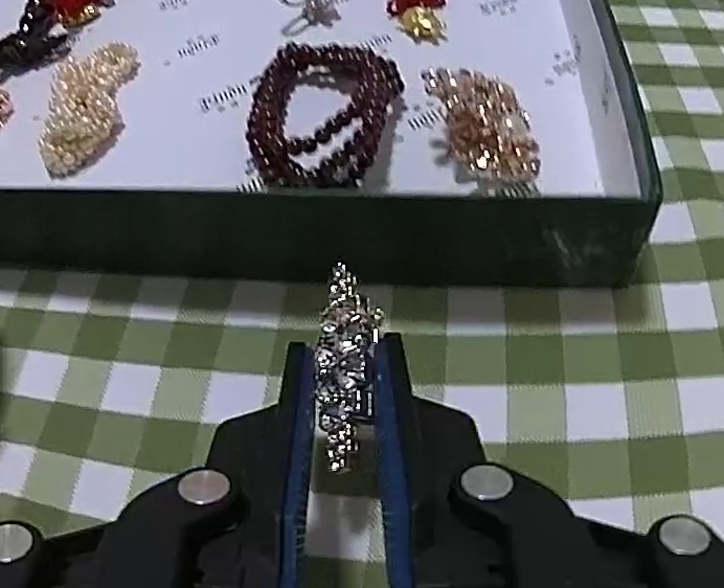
How much farther into the scene does the point at [594, 411] lie than the point at [457, 525]?
A) 3 centimetres B) 12 centimetres C) 23 centimetres D) 6 centimetres
D
How much farther into the scene does the point at [114, 361] lie than the point at [540, 436]? (in cm) Roughly is fine.
2 centimetres
From this vantage point, how far off is the point at [696, 410]?
A) 35 centimetres B) 22 centimetres C) 14 centimetres D) 9 centimetres
C
